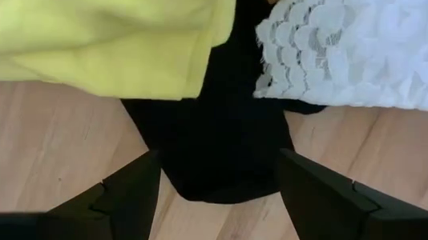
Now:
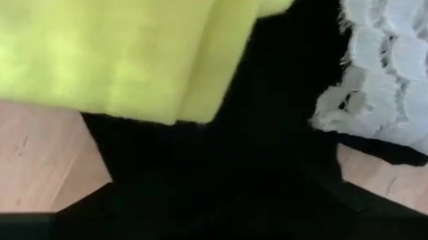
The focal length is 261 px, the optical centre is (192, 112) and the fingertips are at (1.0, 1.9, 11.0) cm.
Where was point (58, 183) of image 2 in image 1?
[111, 152]
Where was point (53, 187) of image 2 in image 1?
[106, 154]
